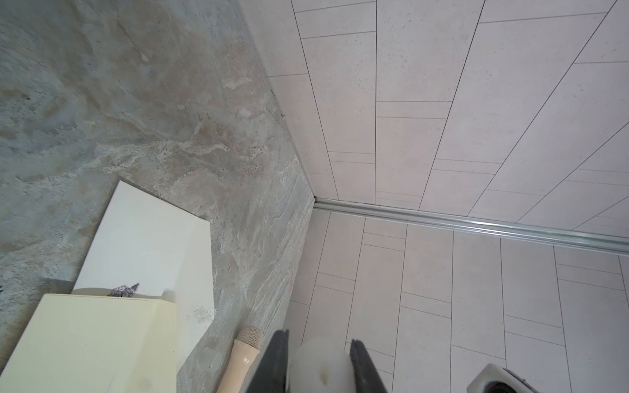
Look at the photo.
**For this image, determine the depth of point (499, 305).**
64 cm

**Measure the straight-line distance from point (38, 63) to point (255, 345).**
42 cm

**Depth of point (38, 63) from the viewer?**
17 cm

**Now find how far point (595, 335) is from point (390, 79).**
74 cm

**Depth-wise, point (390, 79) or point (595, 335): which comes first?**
point (390, 79)

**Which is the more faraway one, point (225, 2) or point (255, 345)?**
point (255, 345)

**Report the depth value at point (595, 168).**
47 cm

